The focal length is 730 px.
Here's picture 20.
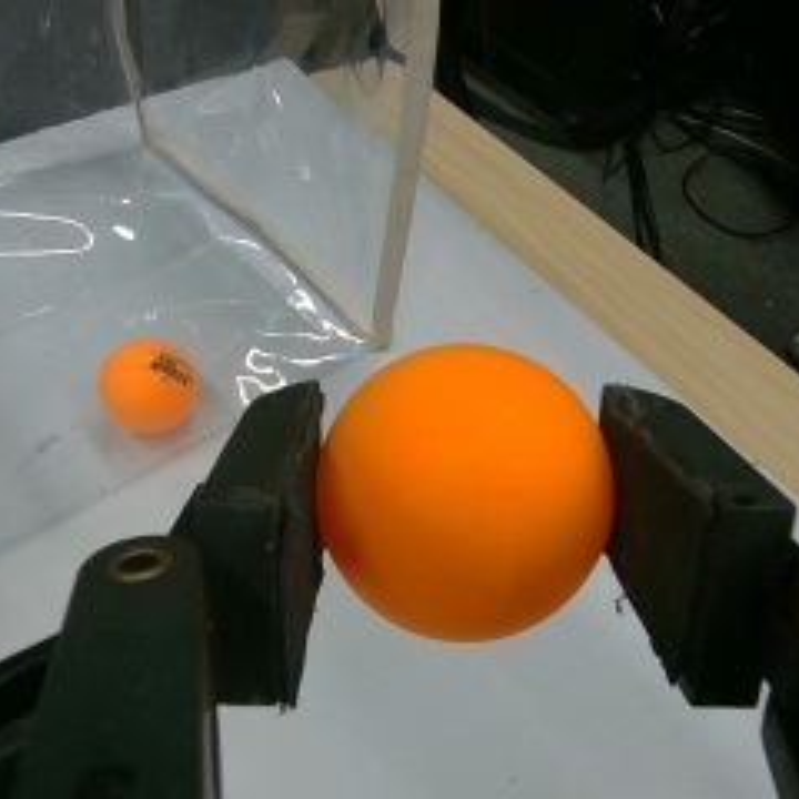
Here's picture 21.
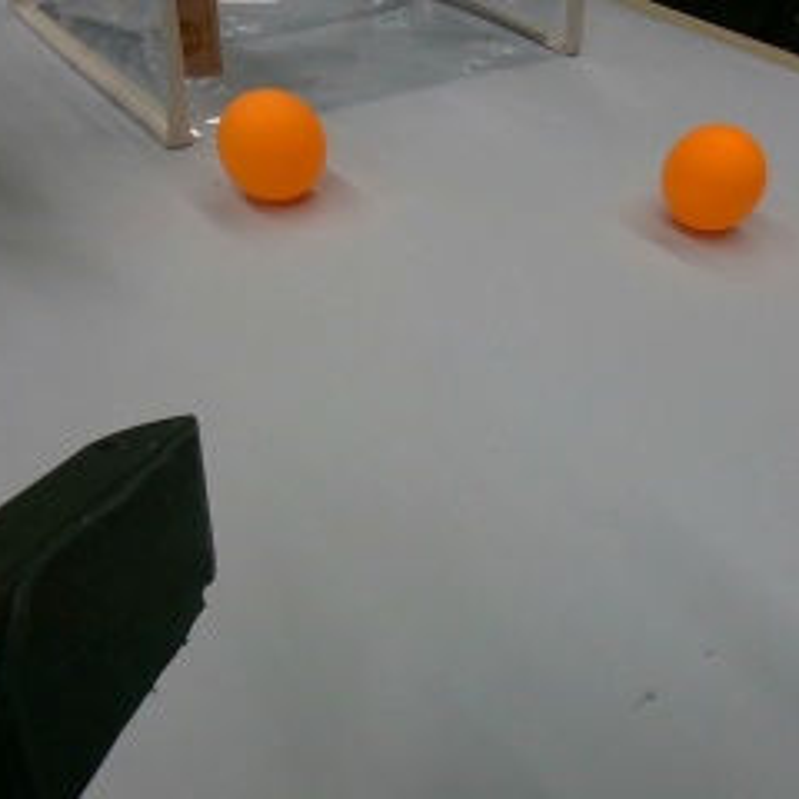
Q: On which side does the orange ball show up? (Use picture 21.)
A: Left
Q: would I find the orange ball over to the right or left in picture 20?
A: Left
